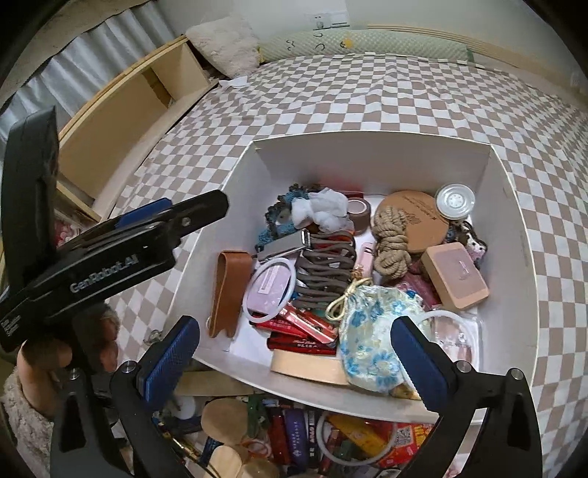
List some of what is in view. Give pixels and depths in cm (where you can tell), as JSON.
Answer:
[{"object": "wooden shelf", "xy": [129, 121], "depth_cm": 63.9}, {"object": "floral pouch", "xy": [375, 346], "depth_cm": 18.5}, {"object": "rope coil", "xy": [391, 243]}]

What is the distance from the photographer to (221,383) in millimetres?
227

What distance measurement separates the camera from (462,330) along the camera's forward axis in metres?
0.164

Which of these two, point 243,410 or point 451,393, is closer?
point 451,393

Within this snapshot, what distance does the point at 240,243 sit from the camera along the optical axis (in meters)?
0.281

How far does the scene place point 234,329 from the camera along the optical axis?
268 millimetres

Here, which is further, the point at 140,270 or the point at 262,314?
the point at 262,314

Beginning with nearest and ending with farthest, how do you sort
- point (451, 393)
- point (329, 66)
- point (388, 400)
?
point (451, 393), point (388, 400), point (329, 66)

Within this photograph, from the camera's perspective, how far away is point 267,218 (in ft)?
0.956

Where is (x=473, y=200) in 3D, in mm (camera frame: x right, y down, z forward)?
(210, -62, 204)

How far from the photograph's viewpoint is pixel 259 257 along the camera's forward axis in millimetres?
291

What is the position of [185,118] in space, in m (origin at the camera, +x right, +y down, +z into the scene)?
(-0.394, -0.479, 0.636)

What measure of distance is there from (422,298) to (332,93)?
0.540 meters

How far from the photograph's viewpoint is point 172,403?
0.743 ft

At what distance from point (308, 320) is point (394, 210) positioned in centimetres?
14.8

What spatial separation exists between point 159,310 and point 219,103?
0.674 meters

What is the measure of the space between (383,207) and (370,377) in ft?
0.670

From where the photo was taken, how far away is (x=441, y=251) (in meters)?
0.206
